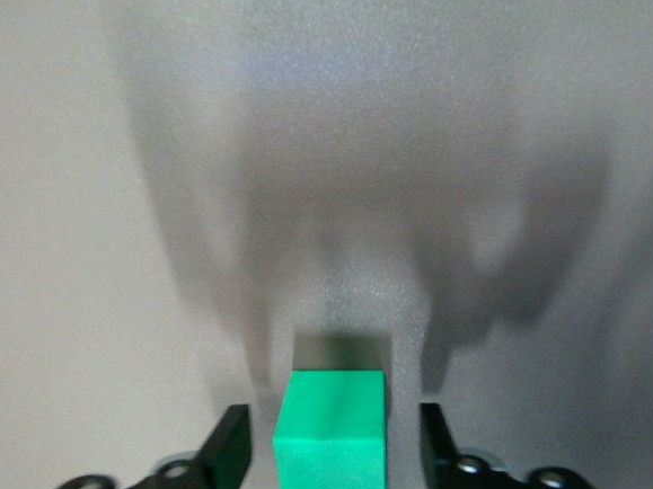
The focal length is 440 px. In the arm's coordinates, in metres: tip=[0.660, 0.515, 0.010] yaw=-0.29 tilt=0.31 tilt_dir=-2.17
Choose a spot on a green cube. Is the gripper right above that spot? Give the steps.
Green cube: at (329, 437)
Where the gripper would land: (334, 420)
Offset right in the picture ≈ 0.003 m
Offset up in the picture ≈ 0.020 m, ignoring height (the point only appears below the landing spot because of the viewpoint)
Picture right, in the arm's axes = (cos(yaw), sin(yaw)) = (cos(-0.29), sin(-0.29)) = (0.958, -0.286)
Picture up, in the arm's axes = (-sin(yaw), cos(yaw)) = (0.286, 0.958)
Move = offset right * picture right + offset up * picture up = 0.003 * (0.958, -0.286) + 0.020 * (0.286, 0.958) = (0.009, 0.018) m
New position = tip + move = (0.660, 0.515) + (0.009, 0.018) = (0.669, 0.533) m
Length of the move = sqrt(0.009^2 + 0.018^2) = 0.02012 m
Lined up (within 0.02 m)? 0.02012 >= 0.02, so no
